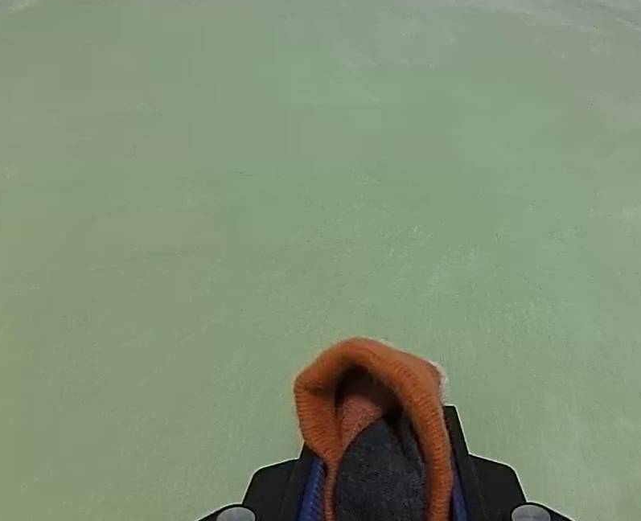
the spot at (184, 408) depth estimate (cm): 14.2
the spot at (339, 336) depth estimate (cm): 15.8
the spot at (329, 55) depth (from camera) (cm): 29.7
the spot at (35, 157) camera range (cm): 23.0
